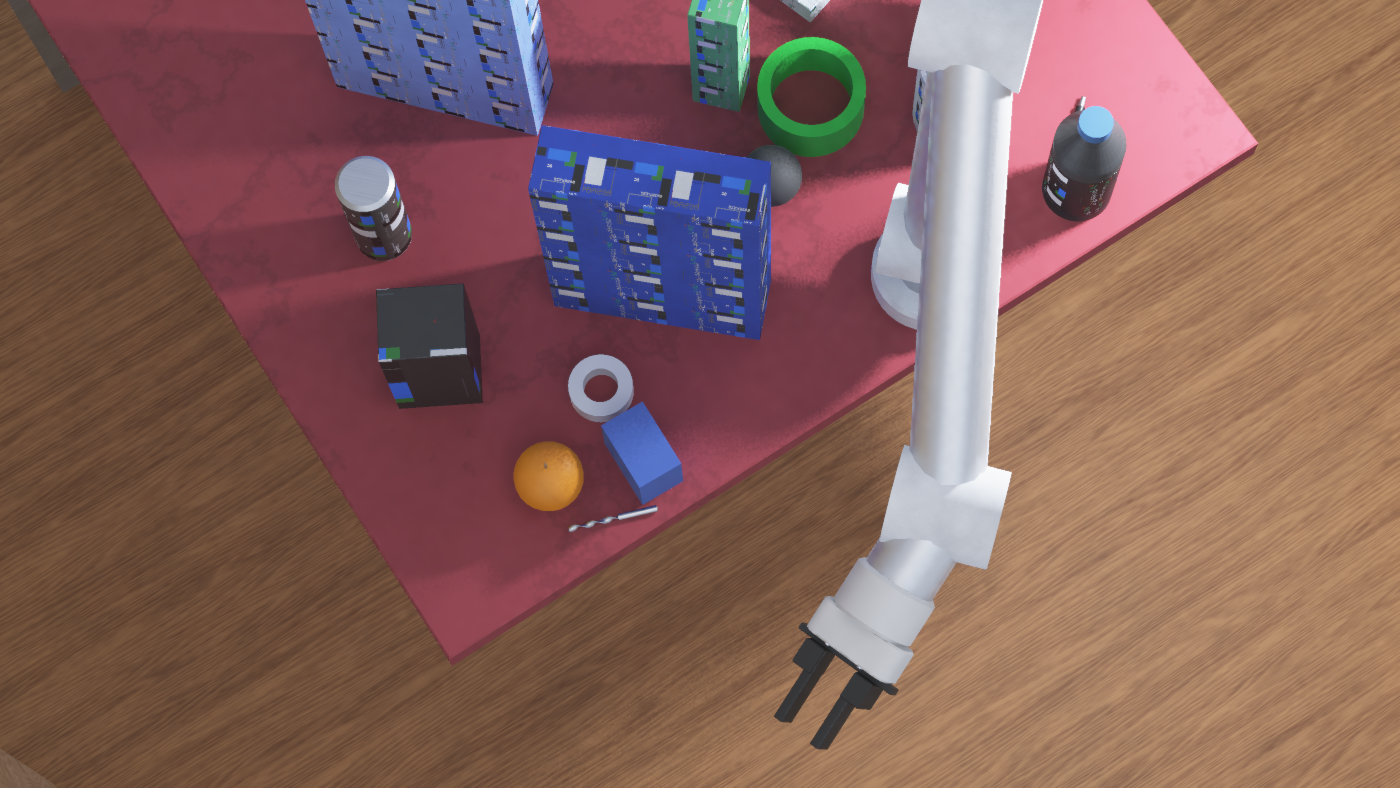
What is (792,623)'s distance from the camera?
3391 mm

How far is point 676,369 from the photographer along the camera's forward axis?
2.506 meters

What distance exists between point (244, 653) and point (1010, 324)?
3.430 ft

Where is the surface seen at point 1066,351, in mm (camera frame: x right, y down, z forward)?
(464, -54, 3487)

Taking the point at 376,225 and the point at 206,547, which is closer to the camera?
the point at 376,225

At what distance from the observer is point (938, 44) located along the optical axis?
2100 mm

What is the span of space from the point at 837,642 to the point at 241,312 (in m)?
0.678

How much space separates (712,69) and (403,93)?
11.62 inches

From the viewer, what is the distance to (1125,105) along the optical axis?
2572mm

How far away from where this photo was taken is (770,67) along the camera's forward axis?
2540 mm

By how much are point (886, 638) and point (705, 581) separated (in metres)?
1.225

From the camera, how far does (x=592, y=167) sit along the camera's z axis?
2251 millimetres

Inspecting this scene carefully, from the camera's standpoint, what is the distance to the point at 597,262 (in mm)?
2389

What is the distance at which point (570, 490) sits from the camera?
95.60 inches

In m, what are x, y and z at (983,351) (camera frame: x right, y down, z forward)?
(0.223, -0.033, 2.161)

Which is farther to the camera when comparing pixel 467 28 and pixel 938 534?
pixel 467 28
